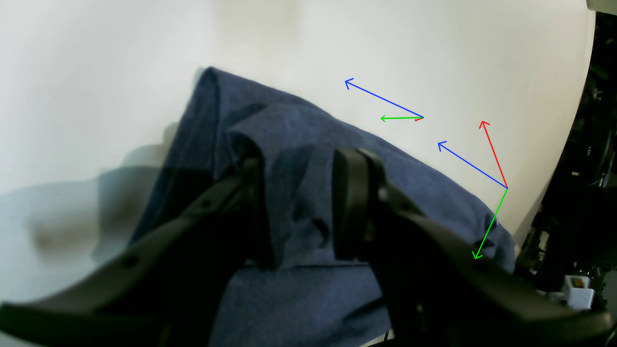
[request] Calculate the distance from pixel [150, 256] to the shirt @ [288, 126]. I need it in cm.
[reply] 8.1 centimetres
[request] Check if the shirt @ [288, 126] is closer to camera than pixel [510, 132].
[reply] Yes
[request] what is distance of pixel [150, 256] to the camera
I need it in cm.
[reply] 6.1 centimetres
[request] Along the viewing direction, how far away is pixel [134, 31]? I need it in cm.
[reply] 9.8 centimetres
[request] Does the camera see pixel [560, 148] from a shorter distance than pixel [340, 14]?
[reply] No
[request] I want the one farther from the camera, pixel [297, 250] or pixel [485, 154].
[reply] Pixel [485, 154]
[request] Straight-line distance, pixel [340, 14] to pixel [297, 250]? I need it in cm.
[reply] 13.7 centimetres
